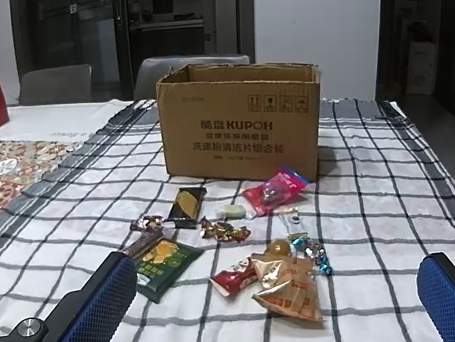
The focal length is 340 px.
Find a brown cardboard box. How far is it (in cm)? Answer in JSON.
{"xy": [230, 121], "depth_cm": 47.9}
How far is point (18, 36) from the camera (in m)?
1.65
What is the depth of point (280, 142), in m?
0.49
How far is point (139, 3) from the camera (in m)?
3.70
